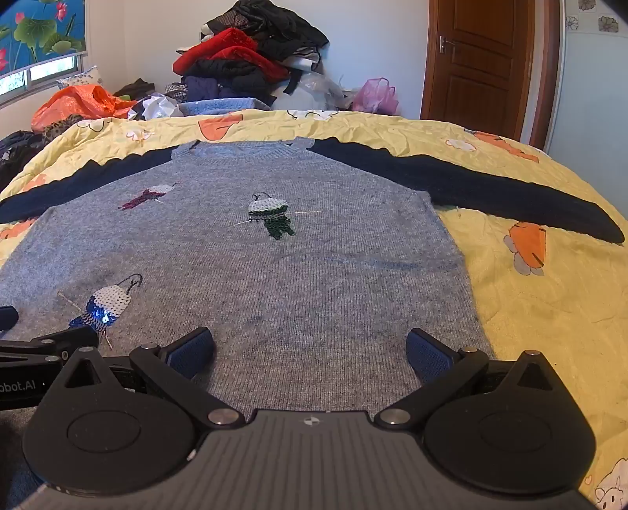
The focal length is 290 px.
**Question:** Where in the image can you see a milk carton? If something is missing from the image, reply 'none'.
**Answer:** none

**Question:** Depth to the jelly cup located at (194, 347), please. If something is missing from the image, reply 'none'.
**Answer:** none

